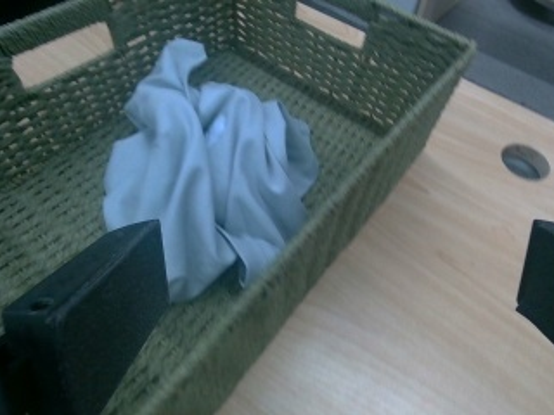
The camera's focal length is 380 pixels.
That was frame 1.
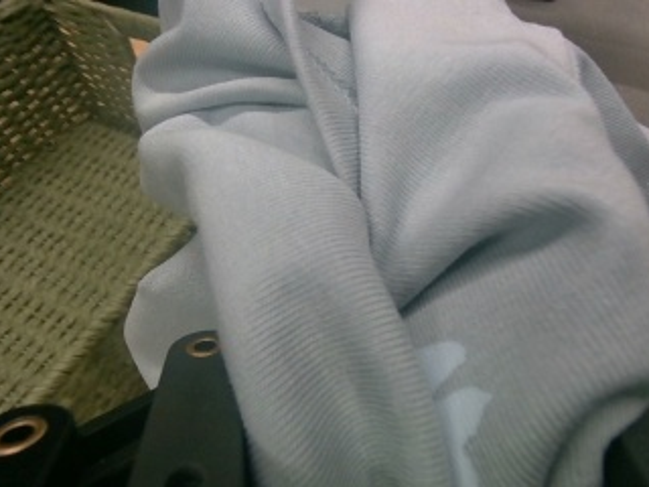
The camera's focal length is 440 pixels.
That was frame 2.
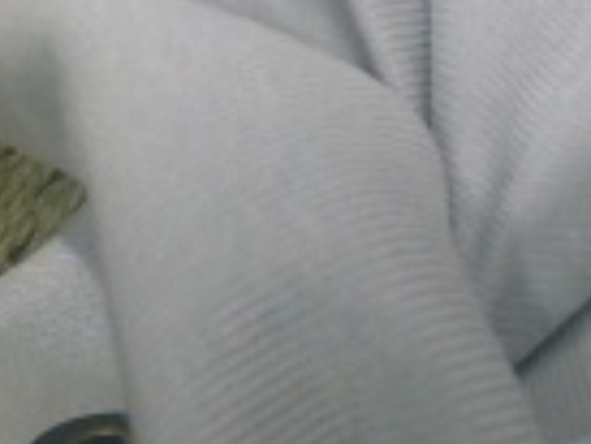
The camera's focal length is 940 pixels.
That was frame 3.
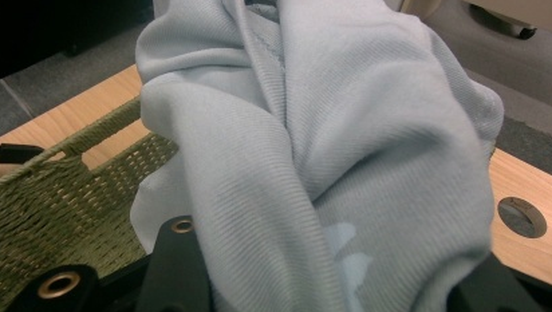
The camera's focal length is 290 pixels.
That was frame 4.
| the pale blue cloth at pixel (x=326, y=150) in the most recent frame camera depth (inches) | 2.7 |
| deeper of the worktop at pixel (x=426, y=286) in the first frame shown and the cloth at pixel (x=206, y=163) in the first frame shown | worktop |
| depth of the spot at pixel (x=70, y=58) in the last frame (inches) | 55.9 |
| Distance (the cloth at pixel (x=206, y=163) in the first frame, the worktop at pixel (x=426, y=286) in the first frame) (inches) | 7.5 |
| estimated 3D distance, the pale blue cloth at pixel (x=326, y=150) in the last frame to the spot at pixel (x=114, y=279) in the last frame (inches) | 2.3 |
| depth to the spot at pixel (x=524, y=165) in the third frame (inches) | 2.7 |
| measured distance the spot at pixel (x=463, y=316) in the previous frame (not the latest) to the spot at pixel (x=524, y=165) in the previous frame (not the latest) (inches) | 0.6 |
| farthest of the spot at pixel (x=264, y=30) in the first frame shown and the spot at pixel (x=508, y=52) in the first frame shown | spot at pixel (x=508, y=52) in the first frame shown |
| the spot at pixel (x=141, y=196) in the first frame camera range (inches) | 9.8 |
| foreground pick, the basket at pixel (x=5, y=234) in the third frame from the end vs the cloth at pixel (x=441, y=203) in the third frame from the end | cloth |
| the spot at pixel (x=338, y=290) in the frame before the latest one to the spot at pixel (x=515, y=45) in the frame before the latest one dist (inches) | 1.0 |
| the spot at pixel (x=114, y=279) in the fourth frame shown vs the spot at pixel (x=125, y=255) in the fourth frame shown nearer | spot at pixel (x=114, y=279) in the fourth frame shown |
